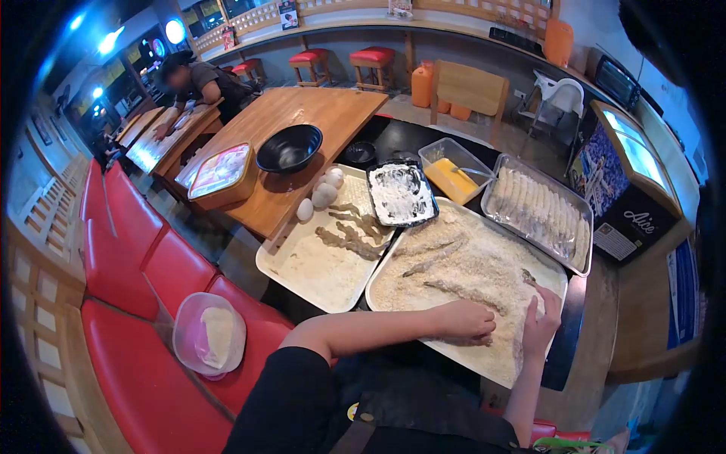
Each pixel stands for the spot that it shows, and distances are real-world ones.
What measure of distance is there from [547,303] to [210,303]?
3.021 feet

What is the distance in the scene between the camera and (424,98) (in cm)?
173.8

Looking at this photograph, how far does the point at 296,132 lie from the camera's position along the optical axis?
0.532 m

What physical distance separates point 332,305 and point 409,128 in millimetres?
615

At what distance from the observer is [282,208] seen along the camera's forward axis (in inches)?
19.42

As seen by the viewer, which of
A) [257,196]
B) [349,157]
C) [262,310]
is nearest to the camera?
[257,196]

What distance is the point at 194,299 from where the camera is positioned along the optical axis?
675mm

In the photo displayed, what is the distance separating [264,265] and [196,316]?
18.02 inches

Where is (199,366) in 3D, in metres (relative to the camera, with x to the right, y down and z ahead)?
(-0.538, 0.418, 0.546)

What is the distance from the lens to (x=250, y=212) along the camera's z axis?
1.637ft

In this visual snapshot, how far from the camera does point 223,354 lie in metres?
0.582

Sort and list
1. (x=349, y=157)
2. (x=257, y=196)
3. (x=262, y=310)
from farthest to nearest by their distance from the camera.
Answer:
(x=262, y=310) → (x=349, y=157) → (x=257, y=196)

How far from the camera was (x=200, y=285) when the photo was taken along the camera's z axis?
0.779 m

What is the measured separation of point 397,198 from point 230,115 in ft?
4.098

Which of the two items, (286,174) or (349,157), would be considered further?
(349,157)

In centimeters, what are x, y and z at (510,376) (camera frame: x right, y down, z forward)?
(29.5, 26.6, 32.4)

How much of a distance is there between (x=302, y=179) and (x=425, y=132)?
462mm

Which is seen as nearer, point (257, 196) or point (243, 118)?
point (257, 196)

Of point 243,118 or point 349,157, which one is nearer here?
point 349,157

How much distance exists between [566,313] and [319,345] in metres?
0.534

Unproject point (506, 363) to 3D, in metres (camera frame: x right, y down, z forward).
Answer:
(0.286, 0.243, 0.341)

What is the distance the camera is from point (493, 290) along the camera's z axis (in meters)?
0.410

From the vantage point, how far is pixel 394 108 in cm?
201.3
